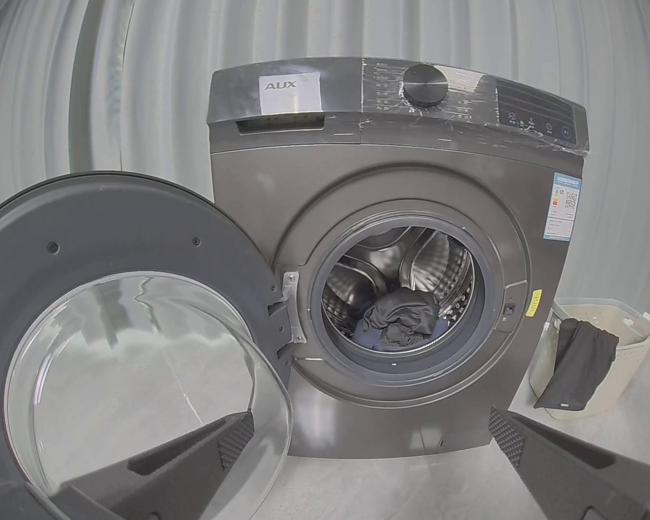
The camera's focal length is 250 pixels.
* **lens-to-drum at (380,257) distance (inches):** 26.2
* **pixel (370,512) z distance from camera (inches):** 15.7
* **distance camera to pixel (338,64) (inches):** 11.6
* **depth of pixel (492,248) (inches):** 13.7
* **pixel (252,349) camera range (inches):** 10.0
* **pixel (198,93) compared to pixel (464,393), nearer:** pixel (464,393)
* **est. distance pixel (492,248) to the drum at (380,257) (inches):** 13.4
